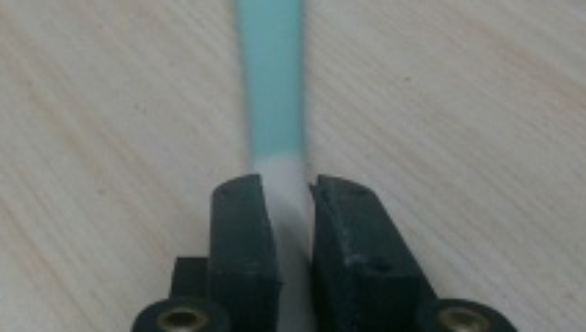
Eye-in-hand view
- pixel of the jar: not in view
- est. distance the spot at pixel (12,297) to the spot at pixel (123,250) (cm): 2.3
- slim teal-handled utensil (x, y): (269,9)
